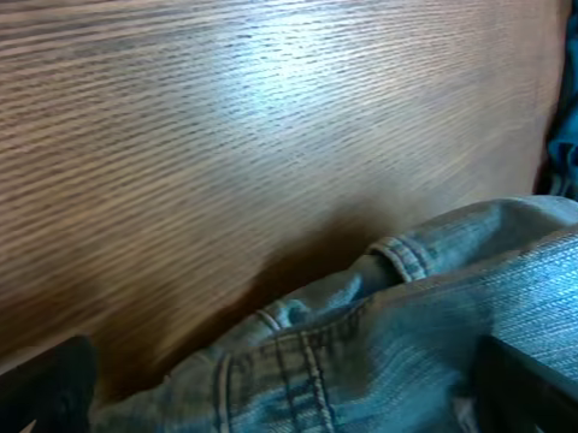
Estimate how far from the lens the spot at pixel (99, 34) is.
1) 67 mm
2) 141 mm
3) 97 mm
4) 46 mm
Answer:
3
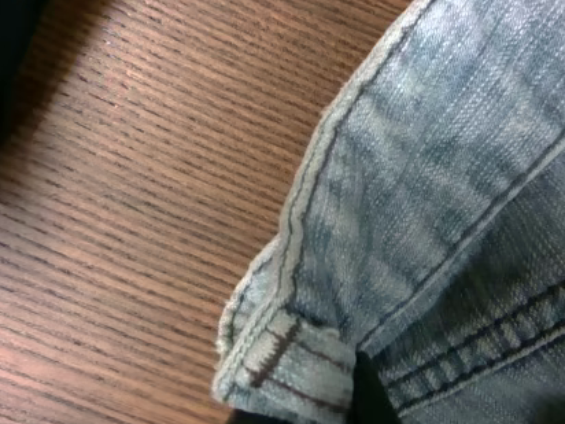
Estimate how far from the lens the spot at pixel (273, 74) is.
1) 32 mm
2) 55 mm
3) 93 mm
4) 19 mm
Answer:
3
